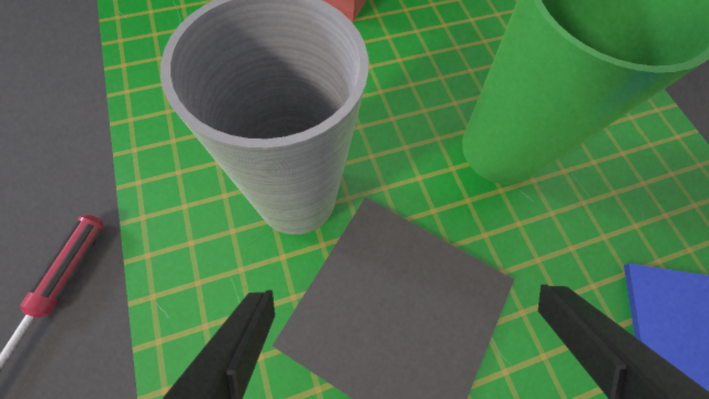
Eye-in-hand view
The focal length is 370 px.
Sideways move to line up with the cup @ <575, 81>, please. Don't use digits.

Right by seven centimetres.

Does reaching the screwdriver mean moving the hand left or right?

Left.

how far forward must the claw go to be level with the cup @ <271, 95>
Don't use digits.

Nine centimetres.

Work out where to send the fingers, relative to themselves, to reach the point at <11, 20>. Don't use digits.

Left by twenty-six centimetres / up by eleven centimetres / forward by twenty centimetres.

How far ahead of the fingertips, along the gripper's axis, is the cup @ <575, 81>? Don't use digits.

Six centimetres.

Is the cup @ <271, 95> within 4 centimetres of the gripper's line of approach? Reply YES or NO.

NO.

